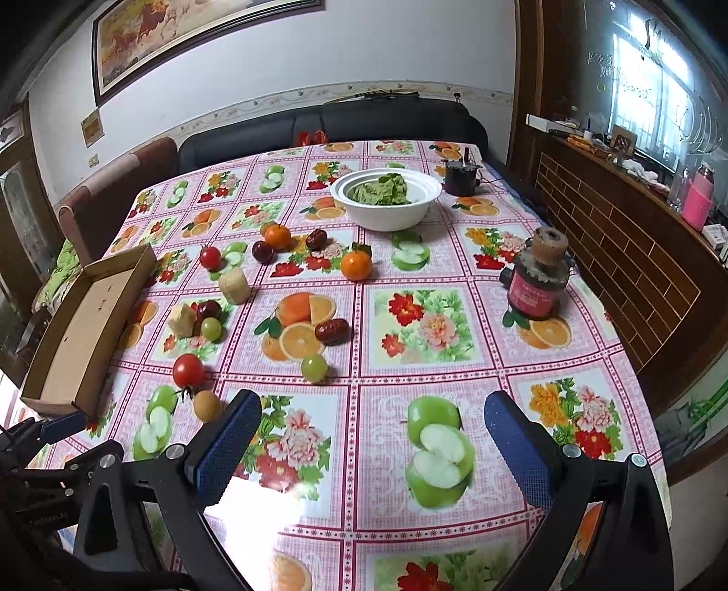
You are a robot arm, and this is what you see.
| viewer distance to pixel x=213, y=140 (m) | 1.23 |
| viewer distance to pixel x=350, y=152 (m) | 0.52 |
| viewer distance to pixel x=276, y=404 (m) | 0.21 |
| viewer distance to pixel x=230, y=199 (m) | 0.47 |
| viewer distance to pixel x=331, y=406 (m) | 0.21 |
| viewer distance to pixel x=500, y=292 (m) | 0.28 |
